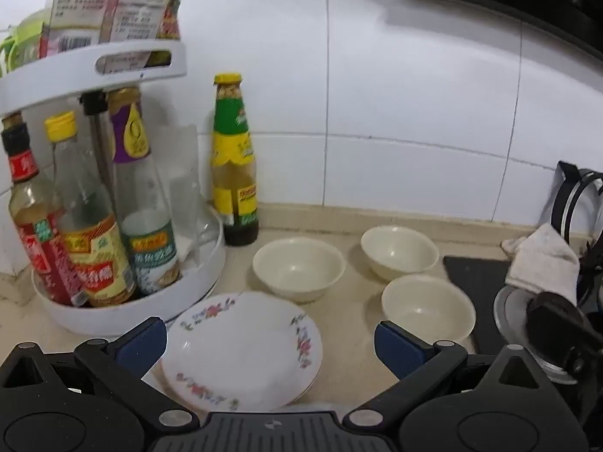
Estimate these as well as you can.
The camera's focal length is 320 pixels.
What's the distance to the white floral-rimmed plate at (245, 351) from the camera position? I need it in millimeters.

339 mm.

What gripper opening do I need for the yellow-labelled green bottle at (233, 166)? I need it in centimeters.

6.3 cm.

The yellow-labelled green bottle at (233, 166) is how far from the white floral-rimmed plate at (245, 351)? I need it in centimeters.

25.4 cm.

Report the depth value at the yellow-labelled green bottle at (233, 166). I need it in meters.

0.447 m.

